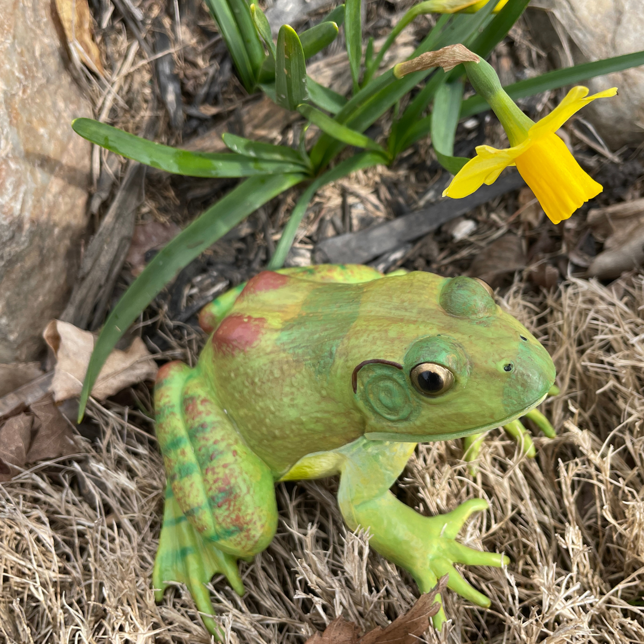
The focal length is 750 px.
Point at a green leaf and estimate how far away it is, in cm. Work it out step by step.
Position in the image: (179, 261)
Opposite edges: (79, 417), (289, 174)
Size in the image = √((289 - 79)² + (417 - 174)²) = 321 px
Actual size ≈ 12.0 cm
Depth = focal length × actual size / size in the image = 750 × 12.0 / 321 = 28.0 cm
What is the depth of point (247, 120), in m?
0.310
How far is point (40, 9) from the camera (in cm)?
27.9
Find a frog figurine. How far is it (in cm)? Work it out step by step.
Position in the image: (333, 413)
Opposite edges: (166, 496), (520, 326)
Size in the image = √((520 - 166)² + (496 - 326)²) = 393 px
Actual size ≈ 12.8 cm
Depth = focal length × actual size / size in the image = 750 × 12.8 / 393 = 24.4 cm
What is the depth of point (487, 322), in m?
0.221
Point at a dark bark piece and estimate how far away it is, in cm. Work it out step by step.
Position in the image: (407, 226)
Opposite edges: (317, 261), (523, 182)
Size in the image = √((523 - 317)² + (261 - 182)²) = 221 px
Actual size ≈ 9.5 cm
Depth = focal length × actual size / size in the image = 750 × 9.5 / 221 = 32.2 cm
